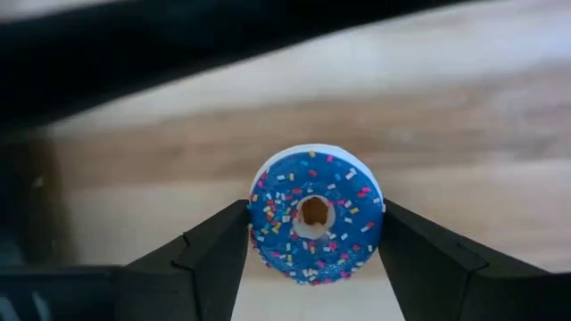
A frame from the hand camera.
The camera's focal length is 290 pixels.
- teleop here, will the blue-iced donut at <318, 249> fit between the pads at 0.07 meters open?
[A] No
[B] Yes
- B
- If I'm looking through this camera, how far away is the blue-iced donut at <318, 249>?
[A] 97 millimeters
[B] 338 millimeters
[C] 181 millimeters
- A
